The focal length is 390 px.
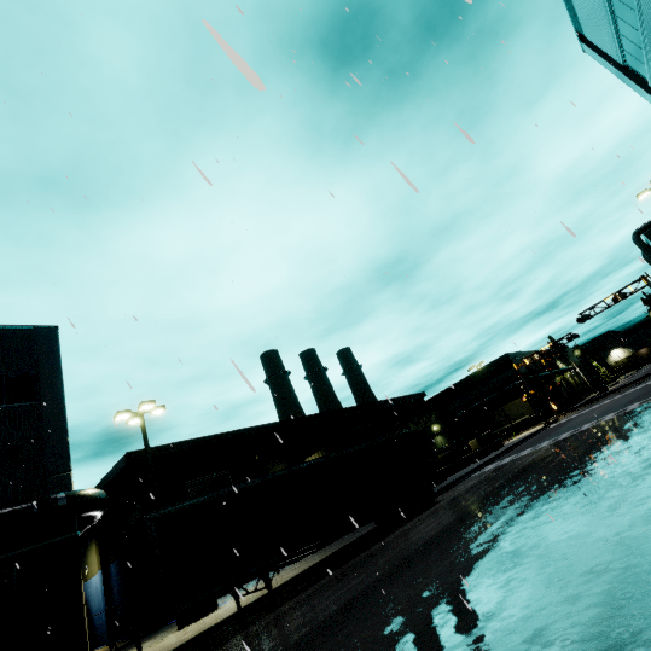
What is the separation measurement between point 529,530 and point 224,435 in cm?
2910

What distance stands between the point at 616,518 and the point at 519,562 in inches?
68.4

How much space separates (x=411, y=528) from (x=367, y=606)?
9.07 meters

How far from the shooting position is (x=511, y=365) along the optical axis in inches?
2358

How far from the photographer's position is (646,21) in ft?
38.1

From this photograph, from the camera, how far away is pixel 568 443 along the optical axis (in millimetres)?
19659

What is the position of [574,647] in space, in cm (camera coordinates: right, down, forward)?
(236, 303, 382)

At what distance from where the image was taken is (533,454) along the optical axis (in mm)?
22483

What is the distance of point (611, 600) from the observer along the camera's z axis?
4.28 metres

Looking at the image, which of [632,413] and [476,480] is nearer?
[632,413]

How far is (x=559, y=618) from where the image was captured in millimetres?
4429

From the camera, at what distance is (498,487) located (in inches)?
647

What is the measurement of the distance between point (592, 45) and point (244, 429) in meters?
34.8

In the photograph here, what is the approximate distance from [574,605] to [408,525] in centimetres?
1450

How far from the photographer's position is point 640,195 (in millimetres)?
22683

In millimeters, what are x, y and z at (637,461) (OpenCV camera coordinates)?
(7599, 3275, 9524)

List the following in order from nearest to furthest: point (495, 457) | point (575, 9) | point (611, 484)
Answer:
point (611, 484)
point (575, 9)
point (495, 457)

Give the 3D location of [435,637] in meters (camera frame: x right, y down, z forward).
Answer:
(1.50, 4.19, 5.50)

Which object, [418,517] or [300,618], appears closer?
[300,618]

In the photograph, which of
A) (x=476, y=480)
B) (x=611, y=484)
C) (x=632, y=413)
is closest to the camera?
(x=611, y=484)

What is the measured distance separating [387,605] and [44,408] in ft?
56.9

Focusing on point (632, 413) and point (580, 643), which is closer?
point (580, 643)

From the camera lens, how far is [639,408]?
19.9 metres
